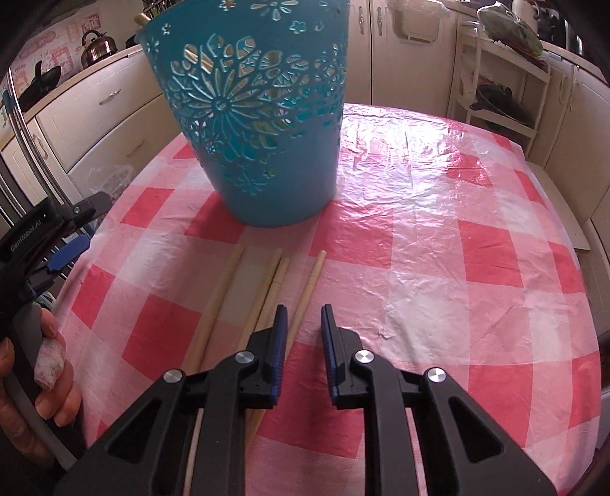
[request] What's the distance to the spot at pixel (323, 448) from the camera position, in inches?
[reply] About 3.4 in from the camera.
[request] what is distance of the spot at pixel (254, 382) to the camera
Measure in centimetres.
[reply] Somewhere near 7.0 cm.
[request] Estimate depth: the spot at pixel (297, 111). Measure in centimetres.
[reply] That's 10.0 cm.
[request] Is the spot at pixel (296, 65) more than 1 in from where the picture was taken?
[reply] yes
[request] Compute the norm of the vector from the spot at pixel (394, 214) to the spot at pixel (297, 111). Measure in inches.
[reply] Roughly 4.1 in in a straight line.
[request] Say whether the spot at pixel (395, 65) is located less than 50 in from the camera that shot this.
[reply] yes
